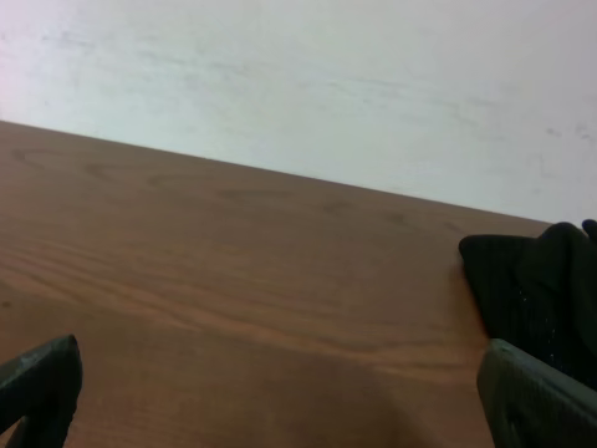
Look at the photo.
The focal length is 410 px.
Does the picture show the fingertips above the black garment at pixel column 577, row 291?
no
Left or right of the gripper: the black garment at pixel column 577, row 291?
right
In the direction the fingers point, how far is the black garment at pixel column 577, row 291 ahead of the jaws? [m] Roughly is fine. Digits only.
0.18
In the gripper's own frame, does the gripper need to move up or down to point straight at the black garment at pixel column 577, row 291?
down
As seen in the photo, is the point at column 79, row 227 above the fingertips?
yes
